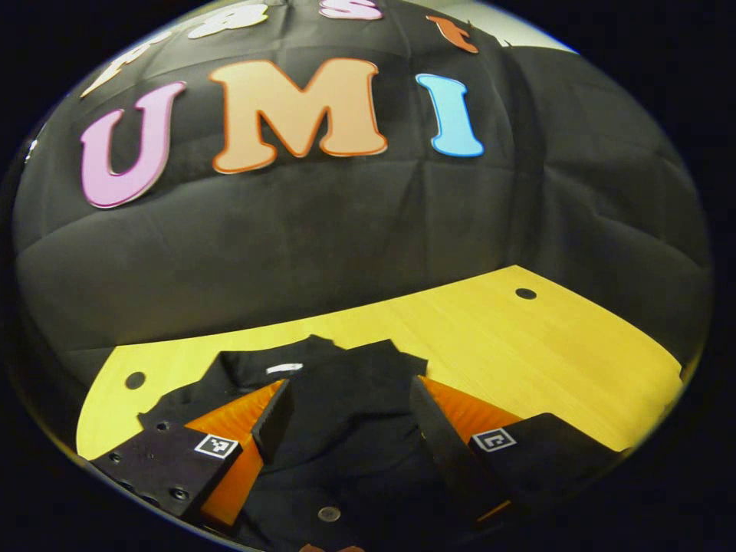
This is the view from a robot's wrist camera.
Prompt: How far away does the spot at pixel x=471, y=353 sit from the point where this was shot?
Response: Roughly 13.8 inches.

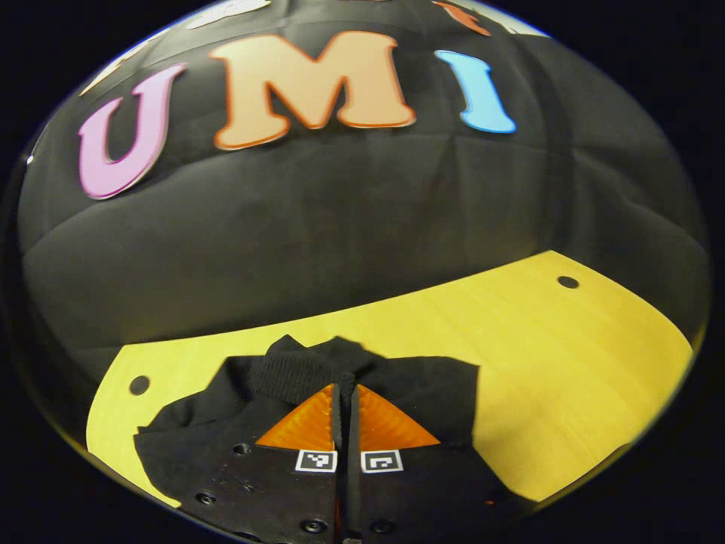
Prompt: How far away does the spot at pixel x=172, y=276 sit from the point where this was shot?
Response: Roughly 12.4 inches.

